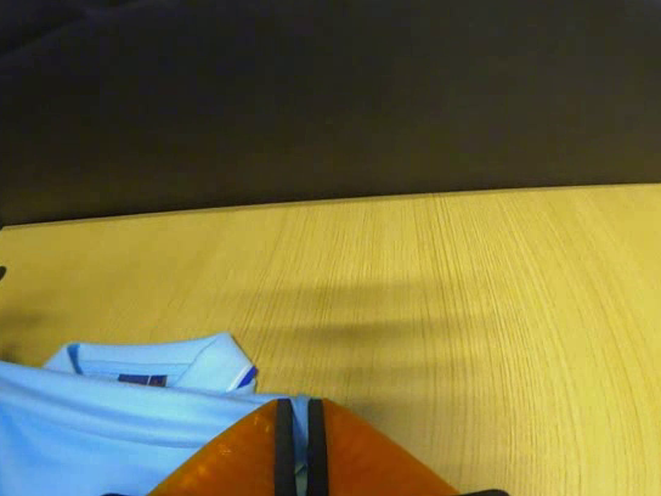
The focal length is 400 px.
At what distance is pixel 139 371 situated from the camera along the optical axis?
224mm

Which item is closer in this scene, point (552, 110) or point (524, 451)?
point (524, 451)

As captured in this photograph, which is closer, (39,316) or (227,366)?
(227,366)

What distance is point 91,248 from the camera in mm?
357

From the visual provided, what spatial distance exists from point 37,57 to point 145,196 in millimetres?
196

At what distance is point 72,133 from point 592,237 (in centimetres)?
45.4

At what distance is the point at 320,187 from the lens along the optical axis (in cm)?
34.5

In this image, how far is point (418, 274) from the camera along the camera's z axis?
0.853 ft

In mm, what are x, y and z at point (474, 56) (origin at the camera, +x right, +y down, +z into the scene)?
(103, -147, 226)

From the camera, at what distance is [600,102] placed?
0.237 metres

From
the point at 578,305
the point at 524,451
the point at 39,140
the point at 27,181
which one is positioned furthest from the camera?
the point at 27,181

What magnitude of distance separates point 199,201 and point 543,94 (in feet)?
1.076

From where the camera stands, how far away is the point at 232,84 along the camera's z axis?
254mm

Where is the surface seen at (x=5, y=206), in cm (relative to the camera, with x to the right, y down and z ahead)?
(-43.6, -6.0, 38.9)

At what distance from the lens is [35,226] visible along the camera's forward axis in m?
0.424

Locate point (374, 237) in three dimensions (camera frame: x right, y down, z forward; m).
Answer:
(0.035, -0.009, 0.301)

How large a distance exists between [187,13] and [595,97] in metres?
0.312

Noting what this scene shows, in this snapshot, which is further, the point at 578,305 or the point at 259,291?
the point at 259,291

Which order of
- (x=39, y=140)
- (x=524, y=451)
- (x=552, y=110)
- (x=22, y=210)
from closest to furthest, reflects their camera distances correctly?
(x=524, y=451)
(x=552, y=110)
(x=39, y=140)
(x=22, y=210)

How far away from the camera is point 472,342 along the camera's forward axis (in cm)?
20.6

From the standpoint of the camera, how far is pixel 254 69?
9.61 inches

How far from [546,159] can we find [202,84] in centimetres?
28.8

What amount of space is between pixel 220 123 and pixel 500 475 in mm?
319
